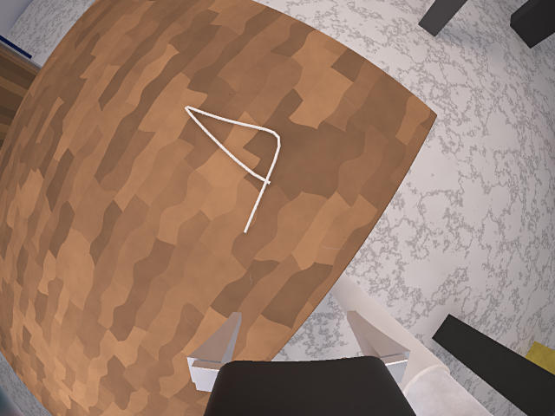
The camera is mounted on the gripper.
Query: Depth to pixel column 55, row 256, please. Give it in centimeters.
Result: Around 27.8 cm
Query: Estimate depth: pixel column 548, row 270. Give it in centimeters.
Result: Around 109.0 cm
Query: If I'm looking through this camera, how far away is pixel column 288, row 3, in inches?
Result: Around 45.0 in
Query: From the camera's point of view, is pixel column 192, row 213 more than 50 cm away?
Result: No
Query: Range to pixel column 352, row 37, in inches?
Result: Around 44.7 in
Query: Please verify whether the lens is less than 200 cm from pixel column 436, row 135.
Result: Yes
